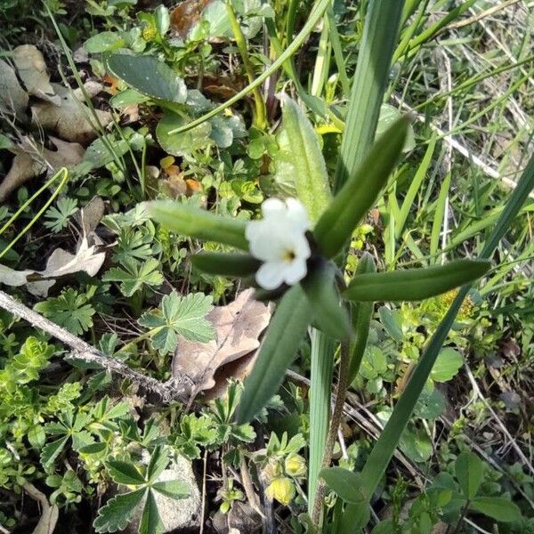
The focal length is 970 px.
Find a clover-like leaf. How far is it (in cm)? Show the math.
Pixel: (179, 320)
Edge pixels: (141, 326), (212, 307)
Span in pixels = √((212 - 141)² + (326 - 307)²) = 73 px
Real span ≈ 1.8 cm
Distance from the camera = focal length · real span / span in pixels = 970 · 1.8 / 73 = 23.9 cm
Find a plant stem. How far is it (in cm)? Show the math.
Pixel: (333, 429)
Edge pixels: (315, 527), (347, 342)
Span in pixels = √((347 - 315)² + (527 - 342)²) = 188 px
Real span ≈ 3.7 cm
Distance from the camera = focal length · real span / span in pixels = 970 · 3.7 / 188 = 19.1 cm
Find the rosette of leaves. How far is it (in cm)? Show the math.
Pixel: (321, 265)
Edge pixels: (238, 420), (407, 118)
Span in pixels = √((407 - 238)² + (420 - 118)²) = 346 px
Real span ≈ 5.1 cm
Distance from the camera = focal length · real span / span in pixels = 970 · 5.1 / 346 = 14.3 cm
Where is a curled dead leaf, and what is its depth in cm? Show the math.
Pixel: (224, 344)
Edge pixels: (191, 396), (262, 303)
Span in pixels = √((262 - 191)² + (396 - 303)²) = 117 px
Real span ≈ 3.0 cm
Distance from the camera = focal length · real span / span in pixels = 970 · 3.0 / 117 = 24.9 cm
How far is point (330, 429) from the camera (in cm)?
19.3
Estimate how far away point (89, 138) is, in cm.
29.7
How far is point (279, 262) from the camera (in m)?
0.14
